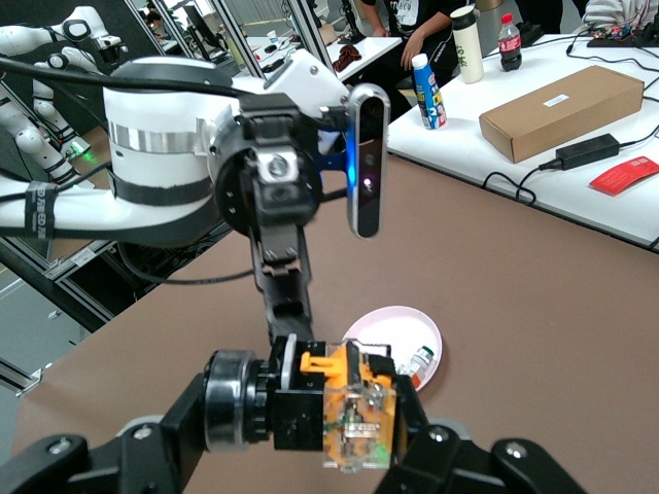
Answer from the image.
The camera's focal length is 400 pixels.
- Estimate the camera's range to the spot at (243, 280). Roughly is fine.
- ~1.02 m
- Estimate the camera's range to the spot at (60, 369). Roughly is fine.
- ~1.07 m
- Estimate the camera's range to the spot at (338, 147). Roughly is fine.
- ~0.29 m
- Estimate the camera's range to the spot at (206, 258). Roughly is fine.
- ~1.17 m
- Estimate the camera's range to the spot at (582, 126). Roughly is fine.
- ~0.88 m
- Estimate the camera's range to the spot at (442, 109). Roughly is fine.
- ~1.16 m
